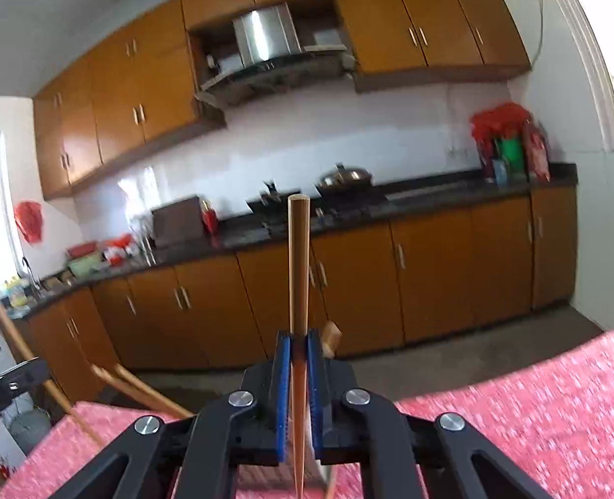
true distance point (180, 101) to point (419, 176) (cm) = 155
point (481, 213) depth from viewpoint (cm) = 131
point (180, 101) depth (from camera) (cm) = 153
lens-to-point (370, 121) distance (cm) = 181
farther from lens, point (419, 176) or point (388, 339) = point (419, 176)
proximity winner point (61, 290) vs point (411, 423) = point (411, 423)
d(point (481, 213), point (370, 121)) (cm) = 93
